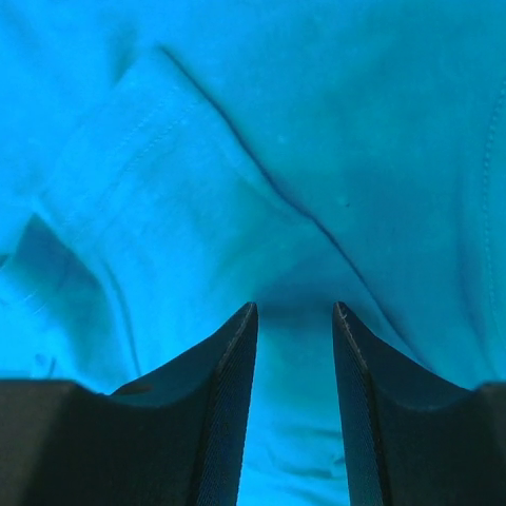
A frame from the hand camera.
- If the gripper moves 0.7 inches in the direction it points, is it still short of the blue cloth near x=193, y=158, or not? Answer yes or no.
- Yes.
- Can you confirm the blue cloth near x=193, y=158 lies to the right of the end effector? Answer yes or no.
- No.
